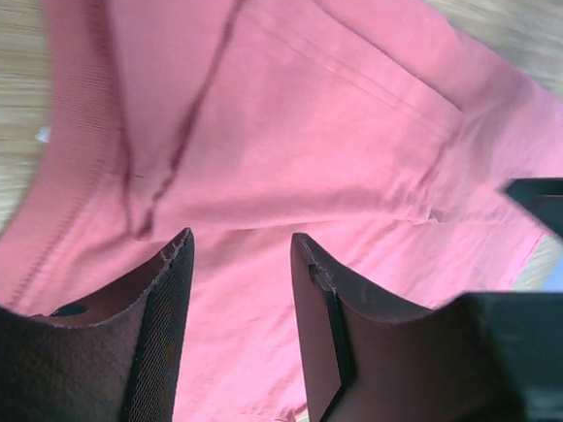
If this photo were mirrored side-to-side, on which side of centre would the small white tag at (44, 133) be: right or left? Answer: right
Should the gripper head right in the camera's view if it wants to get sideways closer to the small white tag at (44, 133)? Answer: no
